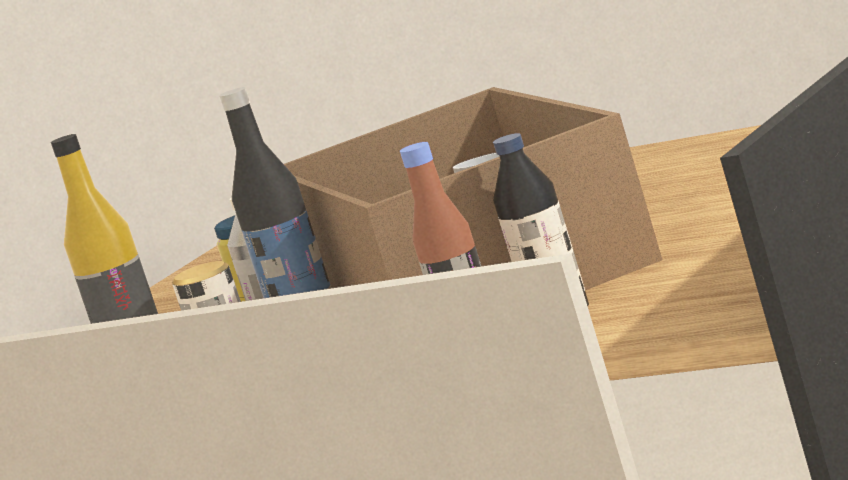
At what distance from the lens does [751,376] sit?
548.0 cm

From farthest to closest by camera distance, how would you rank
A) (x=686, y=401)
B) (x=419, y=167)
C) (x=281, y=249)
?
(x=686, y=401) > (x=281, y=249) > (x=419, y=167)

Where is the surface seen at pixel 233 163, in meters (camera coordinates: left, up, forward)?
(0.410, 0.165, 6.025)

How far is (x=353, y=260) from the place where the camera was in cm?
306.9

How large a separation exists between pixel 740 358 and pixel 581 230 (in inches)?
14.40

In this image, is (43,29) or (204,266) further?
(43,29)

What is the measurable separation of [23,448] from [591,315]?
0.616 meters

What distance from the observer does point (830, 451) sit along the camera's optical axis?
2693 millimetres

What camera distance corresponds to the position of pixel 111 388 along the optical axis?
8.578ft

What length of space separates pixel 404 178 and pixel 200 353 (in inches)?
33.48

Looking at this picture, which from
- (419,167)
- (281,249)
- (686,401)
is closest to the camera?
(419,167)

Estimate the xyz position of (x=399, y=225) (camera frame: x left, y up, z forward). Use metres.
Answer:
(0.026, 0.015, 2.950)

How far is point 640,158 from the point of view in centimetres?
356.5

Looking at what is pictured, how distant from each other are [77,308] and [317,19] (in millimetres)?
915

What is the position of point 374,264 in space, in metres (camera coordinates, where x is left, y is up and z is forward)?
(0.053, -0.026, 2.989)

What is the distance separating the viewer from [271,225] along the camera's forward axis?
3.088 m

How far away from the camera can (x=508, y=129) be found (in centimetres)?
336.3

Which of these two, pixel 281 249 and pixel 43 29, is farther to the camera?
pixel 43 29

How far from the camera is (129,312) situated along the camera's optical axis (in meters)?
3.144

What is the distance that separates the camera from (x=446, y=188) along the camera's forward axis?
296.1cm

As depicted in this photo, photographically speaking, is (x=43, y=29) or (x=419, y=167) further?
(x=43, y=29)

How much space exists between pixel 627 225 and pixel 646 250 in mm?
36

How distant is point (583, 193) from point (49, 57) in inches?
113.18
